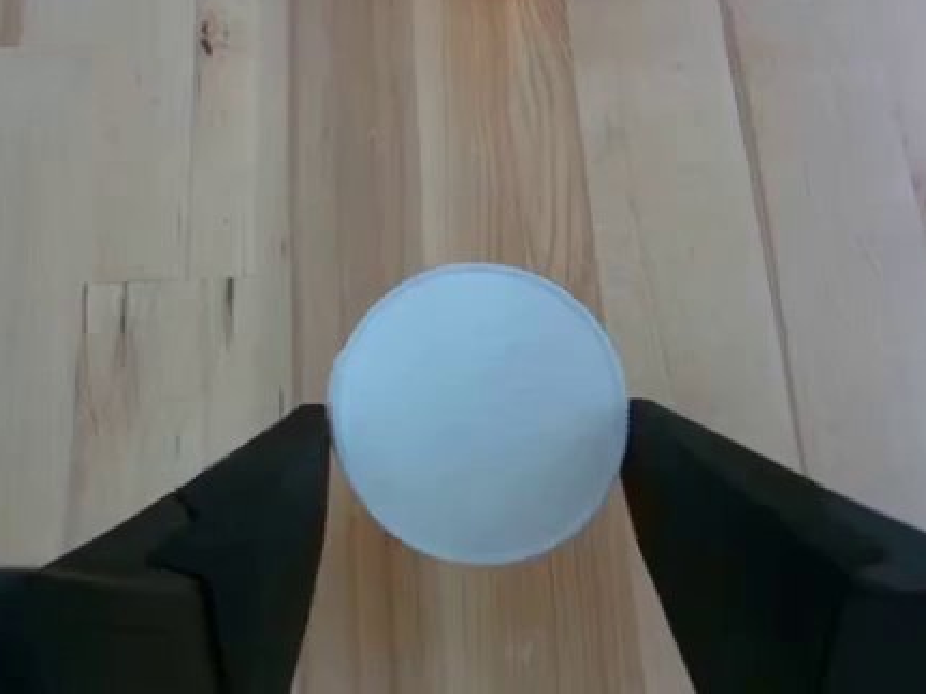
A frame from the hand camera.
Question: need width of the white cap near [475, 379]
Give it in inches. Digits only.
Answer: 1.7

